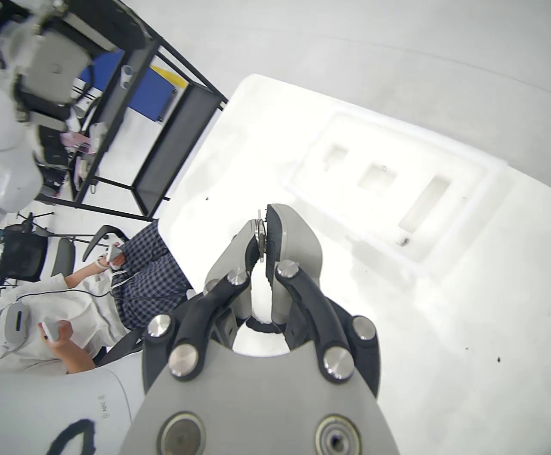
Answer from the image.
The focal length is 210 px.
Operator: Which is farther away in this picture, the spot at pixel (181,73) or the spot at pixel (88,366)?
Robot: The farther one is the spot at pixel (181,73).
Operator: Depth estimate for the spot at pixel (333,17), please. In metres, please.
Robot: Roughly 1.270 metres from the viewpoint.
Operator: Find the distance between the spot at pixel (221,12) and the camera. In metres, please.
Robot: 1.990 metres or so.
Operator: What's the range from the camera to the spot at pixel (448,347) in metres?
Robot: Around 0.288 metres.
Operator: What's the depth to the spot at pixel (372,238) in metres?
Robot: 0.339 metres.
Operator: how far between the spot at pixel (88,366) and the spot at pixel (448,347)
In metres, please.
Robot: Close to 0.994 metres.
